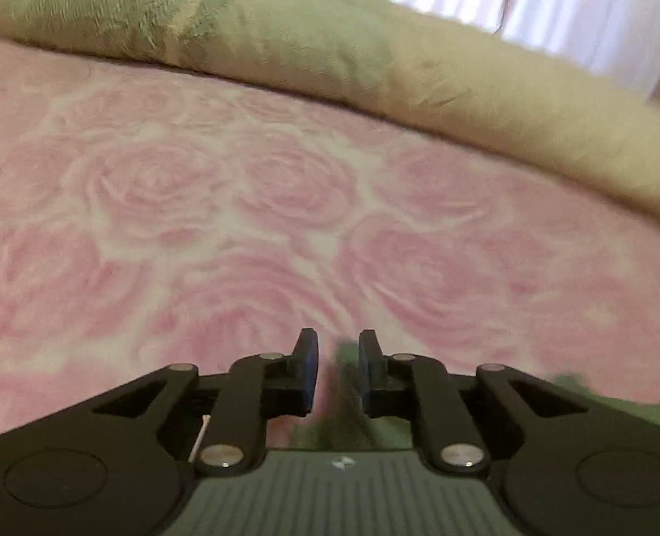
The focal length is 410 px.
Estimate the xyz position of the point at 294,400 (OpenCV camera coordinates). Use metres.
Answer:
(-0.009, 0.032, 0.096)

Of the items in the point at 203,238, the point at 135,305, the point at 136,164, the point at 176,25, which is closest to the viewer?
the point at 135,305

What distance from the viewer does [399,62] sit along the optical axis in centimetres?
41.0

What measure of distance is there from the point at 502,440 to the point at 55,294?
7.98 inches

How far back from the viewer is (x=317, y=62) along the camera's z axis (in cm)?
41.2

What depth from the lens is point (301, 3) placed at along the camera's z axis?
42.8 cm

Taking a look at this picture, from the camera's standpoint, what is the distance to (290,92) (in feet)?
1.441

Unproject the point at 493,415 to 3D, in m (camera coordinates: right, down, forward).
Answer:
(0.034, 0.032, 0.079)

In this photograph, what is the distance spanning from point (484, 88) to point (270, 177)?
28.2 cm

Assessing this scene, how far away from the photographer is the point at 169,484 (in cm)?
5.3

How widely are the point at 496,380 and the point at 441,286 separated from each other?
170 mm

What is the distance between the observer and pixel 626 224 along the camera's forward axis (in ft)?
1.326

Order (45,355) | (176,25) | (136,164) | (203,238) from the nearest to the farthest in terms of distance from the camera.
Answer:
(45,355)
(203,238)
(136,164)
(176,25)

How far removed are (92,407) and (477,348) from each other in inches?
7.86

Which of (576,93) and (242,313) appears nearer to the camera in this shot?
(242,313)

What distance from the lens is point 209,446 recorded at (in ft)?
0.213

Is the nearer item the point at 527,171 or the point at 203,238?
the point at 203,238

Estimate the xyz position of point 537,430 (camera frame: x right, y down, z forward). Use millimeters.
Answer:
(37, 30, 64)

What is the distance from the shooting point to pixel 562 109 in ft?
1.385

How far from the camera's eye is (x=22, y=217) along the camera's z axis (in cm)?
20.6

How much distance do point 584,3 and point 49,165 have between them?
5.645 feet

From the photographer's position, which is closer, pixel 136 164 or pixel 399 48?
pixel 136 164

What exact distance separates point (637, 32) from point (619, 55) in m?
0.142
